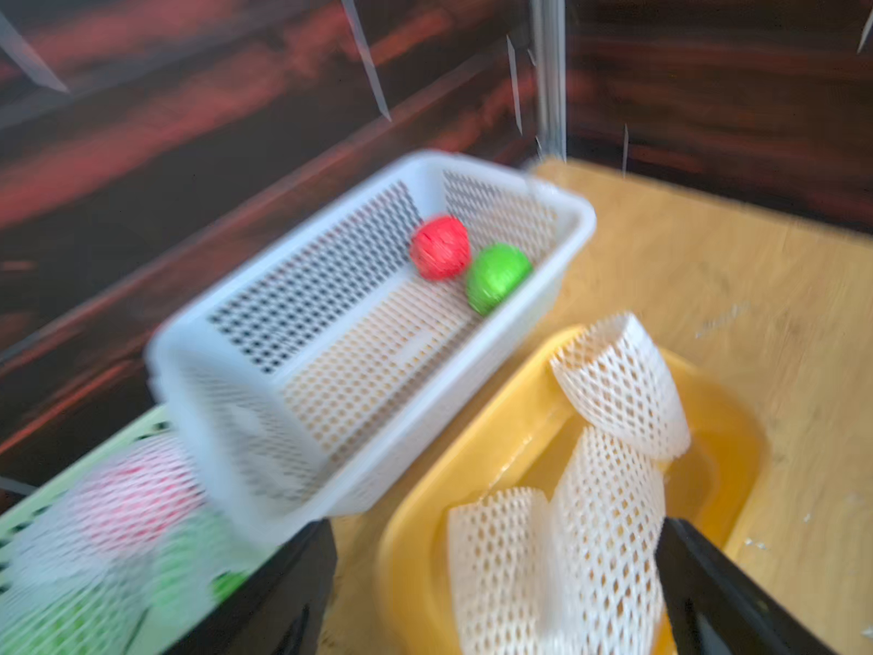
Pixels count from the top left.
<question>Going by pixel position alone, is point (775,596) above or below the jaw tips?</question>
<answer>Point (775,596) appears below the jaw tips in the image.</answer>
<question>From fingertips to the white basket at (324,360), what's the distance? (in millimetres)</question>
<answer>That's about 356 millimetres.</answer>
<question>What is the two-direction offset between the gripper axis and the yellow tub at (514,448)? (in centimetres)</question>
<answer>The sideways and vertical offset from the gripper's axis to the yellow tub at (514,448) is 2.1 centimetres right and 13.1 centimetres down.</answer>
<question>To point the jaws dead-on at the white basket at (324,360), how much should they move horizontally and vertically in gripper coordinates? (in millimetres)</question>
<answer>It's 179 millimetres left and 120 millimetres down in the gripper's frame.</answer>
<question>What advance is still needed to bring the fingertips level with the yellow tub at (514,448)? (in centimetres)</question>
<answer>Around 16.8 centimetres to go.</answer>
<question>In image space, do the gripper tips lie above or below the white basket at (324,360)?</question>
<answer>The gripper tips appear below the white basket at (324,360) in the picture.</answer>
